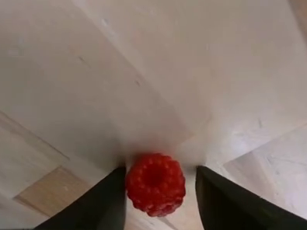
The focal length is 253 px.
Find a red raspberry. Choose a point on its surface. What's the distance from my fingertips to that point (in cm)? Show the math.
Where the fingertips would meet: pixel (164, 177), depth ≈ 10.9 cm
Red raspberry: pixel (155, 184), depth ≈ 9.8 cm
Ahead = object depth − fingertip depth = 9.8 − 10.9 = -1.1 cm
Right of the fingertips ≈ -0.5 cm
Down from the fingertips ≈ 0.1 cm
Straight-line distance = √(ahead² + right² + down²) = √((-1.1)² + (-0.5)² + 0.1²) = 1.2 cm
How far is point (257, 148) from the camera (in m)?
0.101
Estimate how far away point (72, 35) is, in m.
0.071
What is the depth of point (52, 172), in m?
0.108
